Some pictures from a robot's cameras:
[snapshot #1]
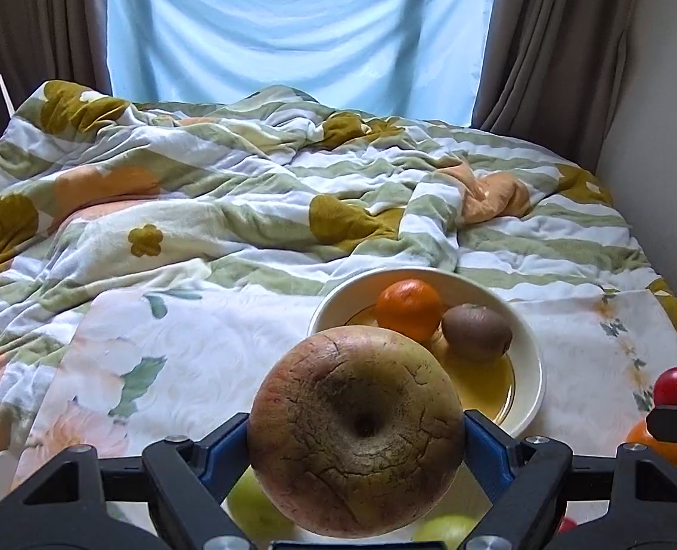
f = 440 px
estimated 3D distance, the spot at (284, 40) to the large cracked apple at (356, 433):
57.9 inches
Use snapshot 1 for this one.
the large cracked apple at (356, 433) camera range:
4.5 inches
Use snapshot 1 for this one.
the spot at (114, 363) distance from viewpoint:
13.5 inches
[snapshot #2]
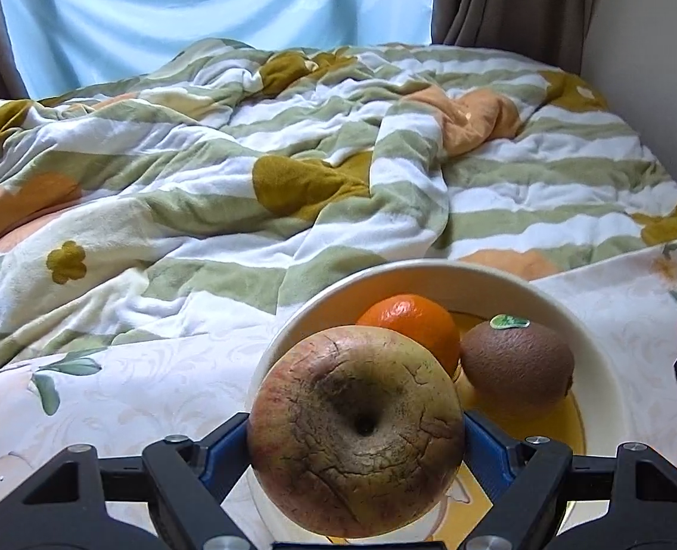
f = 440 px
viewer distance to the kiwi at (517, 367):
7.8 inches
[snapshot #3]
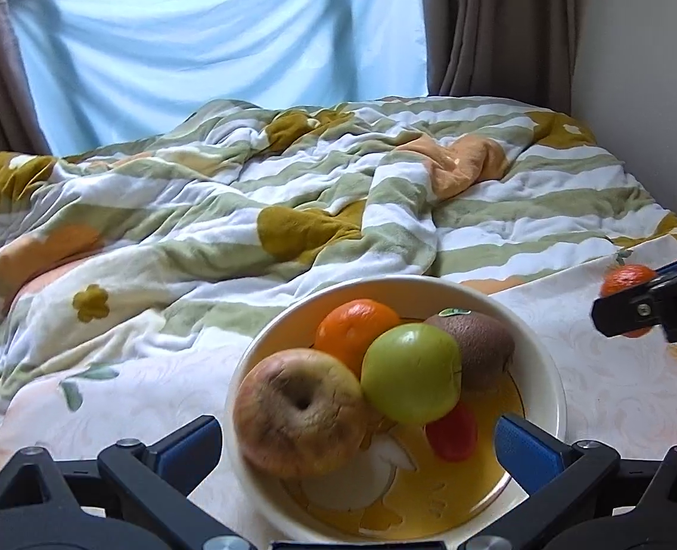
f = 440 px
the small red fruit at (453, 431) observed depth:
8.7 inches
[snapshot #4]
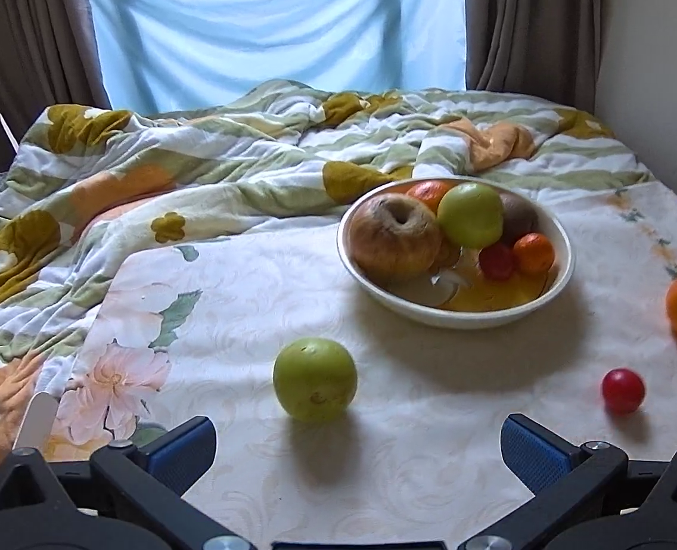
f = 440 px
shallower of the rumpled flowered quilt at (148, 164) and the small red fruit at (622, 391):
The small red fruit
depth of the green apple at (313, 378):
9.6 inches
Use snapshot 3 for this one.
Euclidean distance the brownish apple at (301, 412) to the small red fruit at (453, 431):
3.3 inches
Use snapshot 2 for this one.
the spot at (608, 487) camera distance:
3.1 inches
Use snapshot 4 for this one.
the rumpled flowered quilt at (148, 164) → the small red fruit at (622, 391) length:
35.5 inches
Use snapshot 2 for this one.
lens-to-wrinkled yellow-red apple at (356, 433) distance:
4.4 inches
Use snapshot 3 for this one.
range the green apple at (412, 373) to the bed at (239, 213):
21.5 inches
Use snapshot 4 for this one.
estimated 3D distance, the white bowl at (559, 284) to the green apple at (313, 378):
7.3 inches
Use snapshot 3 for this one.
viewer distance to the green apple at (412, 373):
8.2 inches
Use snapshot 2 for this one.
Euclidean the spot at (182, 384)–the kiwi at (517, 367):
7.4 inches
